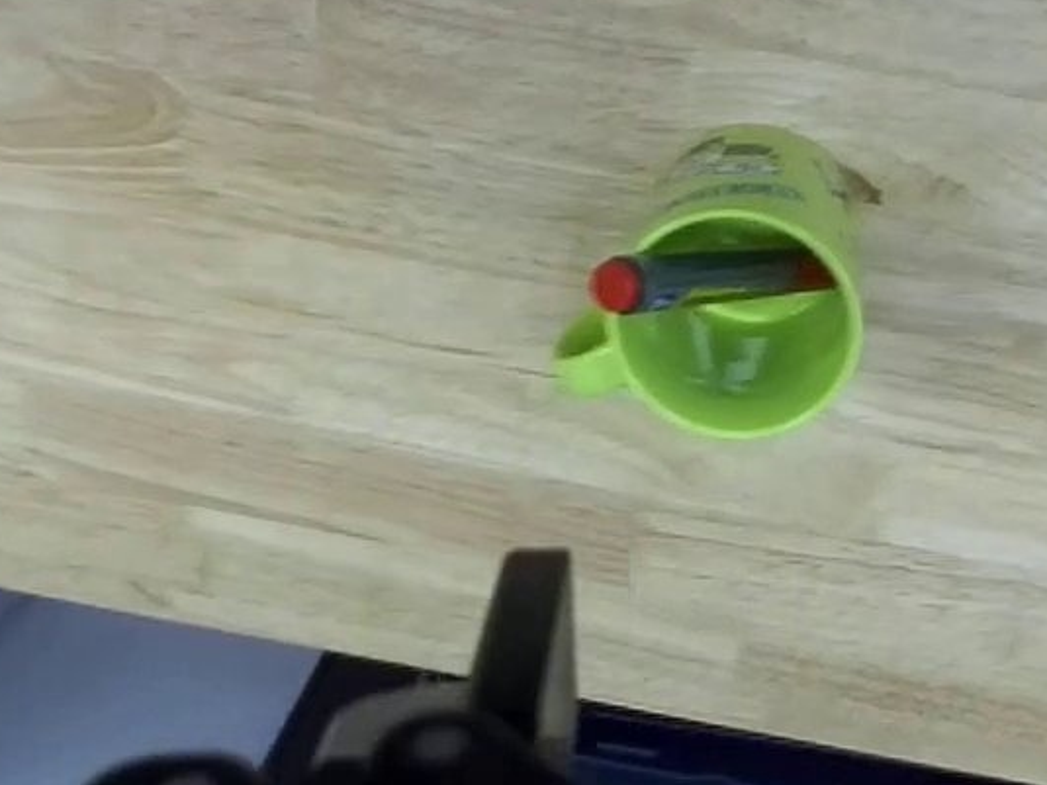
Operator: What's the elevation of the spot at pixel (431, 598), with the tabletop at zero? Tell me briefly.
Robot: Its height is 0 mm.
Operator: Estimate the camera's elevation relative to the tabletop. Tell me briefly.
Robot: It's 532 mm up.
